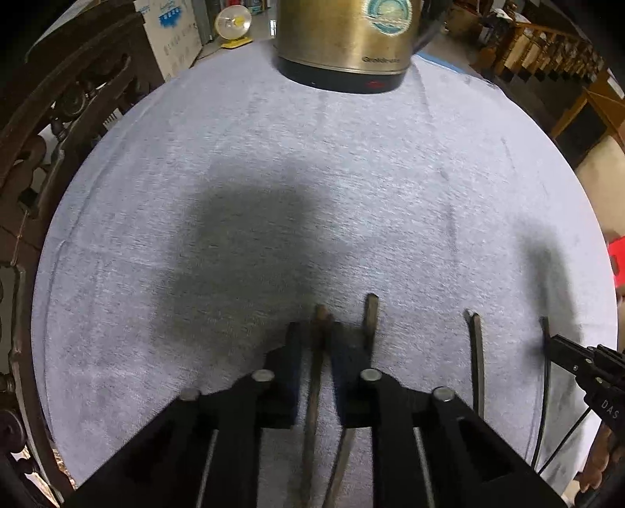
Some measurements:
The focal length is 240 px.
What distance separates the spot at (256, 122) from the spot at (493, 301), in centimetres? As the crow flies, the spot at (256, 122) to the spot at (493, 301) is 24.9 centimeters.
How far into the scene is the spot at (296, 328), counting from the camera, in centimetres? Relative to the camera, the spot at (296, 328) sits at a depth of 11.9 centimeters.
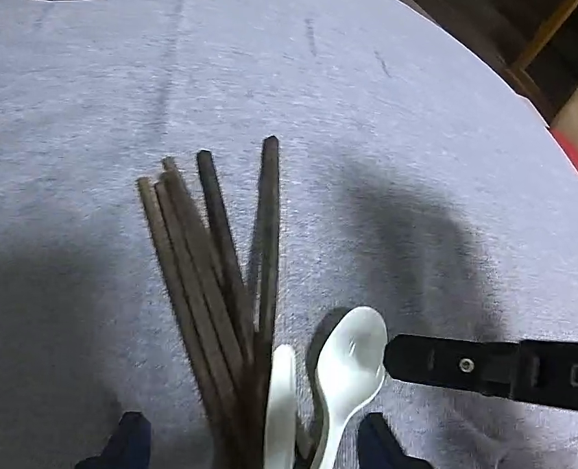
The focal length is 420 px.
What distance separates the spot at (270, 24) from the spot at (193, 211), in centimetres? As the crow flies, the spot at (270, 24) to the spot at (193, 211) is 24.1 centimeters.
How far into the scene is the spot at (364, 164), counting from the camera, in centimetres? Relative to the camera, the spot at (364, 164) sits at a depth of 28.3 centimeters.
